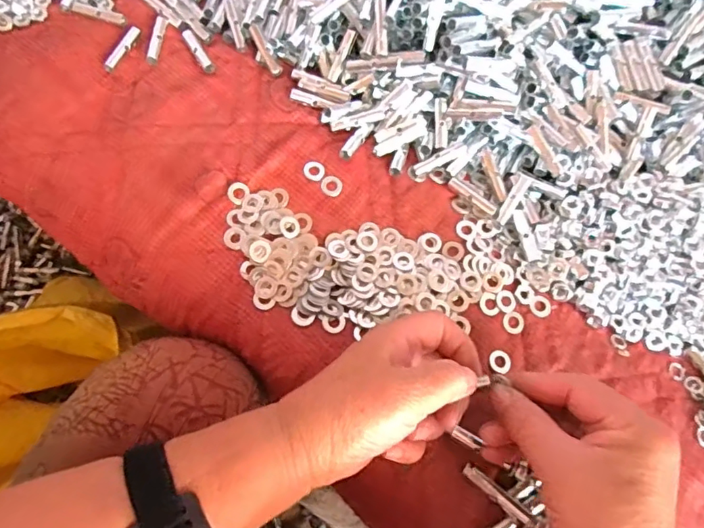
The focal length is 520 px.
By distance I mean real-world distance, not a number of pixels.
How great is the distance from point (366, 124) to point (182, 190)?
151 mm

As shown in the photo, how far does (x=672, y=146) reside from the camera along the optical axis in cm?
40.6

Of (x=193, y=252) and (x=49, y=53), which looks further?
(x=49, y=53)

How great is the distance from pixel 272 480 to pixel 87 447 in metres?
0.114

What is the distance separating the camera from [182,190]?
37.3 centimetres

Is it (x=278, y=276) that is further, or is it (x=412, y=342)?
(x=278, y=276)

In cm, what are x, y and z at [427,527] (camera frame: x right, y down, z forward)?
(4.9, 16.9, 34.6)

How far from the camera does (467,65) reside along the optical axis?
38.7cm

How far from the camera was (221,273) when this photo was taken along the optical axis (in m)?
0.365

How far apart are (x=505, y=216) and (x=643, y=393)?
0.505 feet

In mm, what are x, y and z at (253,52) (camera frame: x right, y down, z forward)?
(-83, -177, 427)

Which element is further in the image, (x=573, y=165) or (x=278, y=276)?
(x=573, y=165)

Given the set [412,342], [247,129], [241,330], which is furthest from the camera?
[247,129]

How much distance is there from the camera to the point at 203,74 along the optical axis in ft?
1.360

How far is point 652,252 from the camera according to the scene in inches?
15.20

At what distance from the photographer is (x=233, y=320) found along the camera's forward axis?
0.361 metres

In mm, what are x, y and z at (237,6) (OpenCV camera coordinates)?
(-96, -217, 426)

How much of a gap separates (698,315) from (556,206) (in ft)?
0.409

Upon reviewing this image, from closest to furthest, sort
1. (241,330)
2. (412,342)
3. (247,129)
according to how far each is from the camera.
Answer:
1. (412,342)
2. (241,330)
3. (247,129)

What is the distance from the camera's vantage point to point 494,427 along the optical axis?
0.323 m

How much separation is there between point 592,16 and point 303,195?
270 mm

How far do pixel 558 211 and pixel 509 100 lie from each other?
0.095 metres

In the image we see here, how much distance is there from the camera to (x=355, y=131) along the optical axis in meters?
0.409
